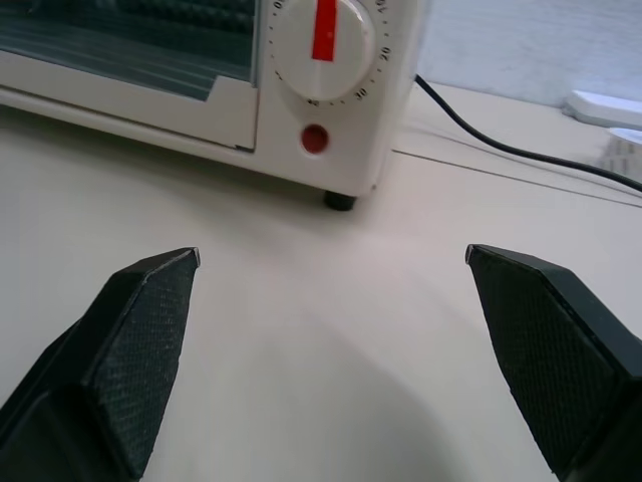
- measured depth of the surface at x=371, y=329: 0.141 m.
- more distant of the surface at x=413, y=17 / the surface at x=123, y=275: The surface at x=413, y=17.
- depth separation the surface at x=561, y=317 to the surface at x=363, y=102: 0.093 m.
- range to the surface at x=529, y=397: 0.074 m.
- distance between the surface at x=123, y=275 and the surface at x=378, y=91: 0.123 m.
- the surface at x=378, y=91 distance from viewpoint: 0.157 m.
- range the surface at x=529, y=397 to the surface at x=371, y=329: 0.070 m.
